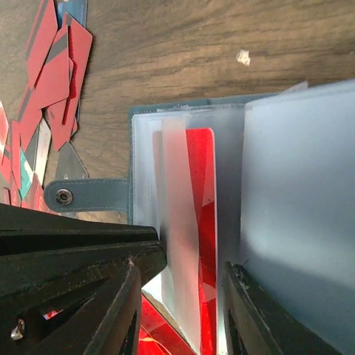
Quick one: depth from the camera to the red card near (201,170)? Estimated at 99 mm.
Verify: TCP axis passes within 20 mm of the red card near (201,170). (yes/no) no
